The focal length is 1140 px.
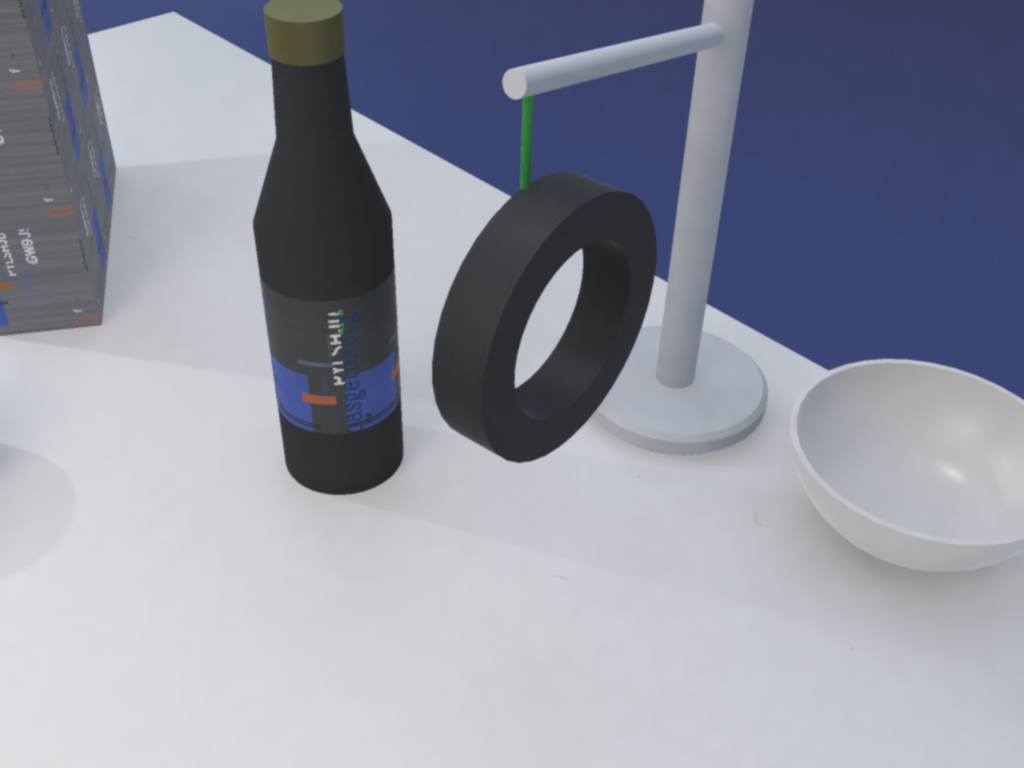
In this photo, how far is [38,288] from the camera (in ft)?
2.095

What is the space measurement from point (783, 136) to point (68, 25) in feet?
7.006

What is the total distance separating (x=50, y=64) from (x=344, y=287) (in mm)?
243

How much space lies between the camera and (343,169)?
1.526 ft

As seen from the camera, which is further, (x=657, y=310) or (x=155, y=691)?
(x=657, y=310)

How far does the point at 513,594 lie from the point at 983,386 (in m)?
0.255

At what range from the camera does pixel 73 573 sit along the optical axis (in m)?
0.515

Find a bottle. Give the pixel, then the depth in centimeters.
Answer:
(326,266), 47.6 centimeters

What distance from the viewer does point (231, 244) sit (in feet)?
2.411

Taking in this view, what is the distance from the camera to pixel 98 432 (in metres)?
0.590

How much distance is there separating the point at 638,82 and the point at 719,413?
7.691 ft

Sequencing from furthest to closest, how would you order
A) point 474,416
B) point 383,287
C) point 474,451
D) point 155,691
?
point 474,451, point 383,287, point 155,691, point 474,416

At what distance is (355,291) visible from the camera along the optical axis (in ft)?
1.602

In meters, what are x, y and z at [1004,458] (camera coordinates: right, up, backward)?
(0.240, -0.036, -0.555)

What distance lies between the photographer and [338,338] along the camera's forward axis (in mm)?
500

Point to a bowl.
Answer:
(914, 462)

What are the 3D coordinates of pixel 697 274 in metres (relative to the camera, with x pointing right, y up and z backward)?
(0.092, 0.054, -0.562)

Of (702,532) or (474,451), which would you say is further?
(474,451)

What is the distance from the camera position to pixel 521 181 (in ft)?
1.366
